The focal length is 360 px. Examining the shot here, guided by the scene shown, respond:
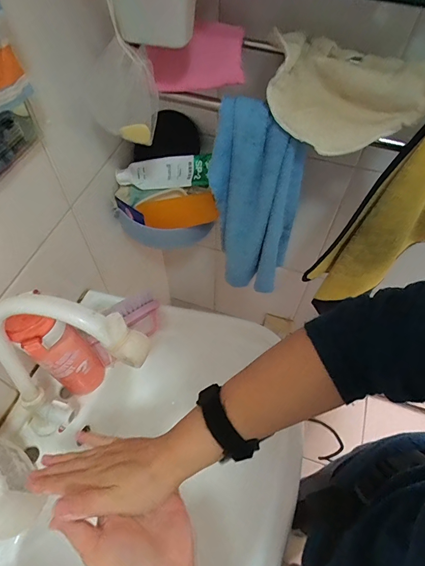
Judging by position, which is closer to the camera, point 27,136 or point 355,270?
point 27,136

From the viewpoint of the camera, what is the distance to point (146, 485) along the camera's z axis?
32.4 cm

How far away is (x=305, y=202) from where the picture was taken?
0.754m

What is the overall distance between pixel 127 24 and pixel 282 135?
0.679 ft

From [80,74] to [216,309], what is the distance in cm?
86.5

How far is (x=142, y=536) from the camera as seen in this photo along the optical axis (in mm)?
297

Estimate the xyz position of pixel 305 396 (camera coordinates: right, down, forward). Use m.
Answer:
(0.081, 0.100, 0.316)

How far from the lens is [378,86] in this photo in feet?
1.352

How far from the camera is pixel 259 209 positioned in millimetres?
556

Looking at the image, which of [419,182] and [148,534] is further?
[419,182]

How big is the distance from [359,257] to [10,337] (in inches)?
19.16

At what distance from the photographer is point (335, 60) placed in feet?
1.364

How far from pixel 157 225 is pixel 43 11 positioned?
32.5 centimetres

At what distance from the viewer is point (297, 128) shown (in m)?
0.431

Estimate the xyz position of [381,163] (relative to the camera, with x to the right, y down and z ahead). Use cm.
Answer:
(27.5, -19.4, 58.5)

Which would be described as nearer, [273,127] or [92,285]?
[273,127]

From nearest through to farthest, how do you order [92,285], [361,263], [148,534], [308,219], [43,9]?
[148,534]
[43,9]
[361,263]
[92,285]
[308,219]

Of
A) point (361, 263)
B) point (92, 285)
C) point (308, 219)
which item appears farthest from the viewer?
point (308, 219)

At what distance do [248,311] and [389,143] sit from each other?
0.793 m

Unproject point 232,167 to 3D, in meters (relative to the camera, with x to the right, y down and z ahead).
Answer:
(0.028, -0.163, 0.509)

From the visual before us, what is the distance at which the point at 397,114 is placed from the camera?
427mm

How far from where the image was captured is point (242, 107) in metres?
0.449

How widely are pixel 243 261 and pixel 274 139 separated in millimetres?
245
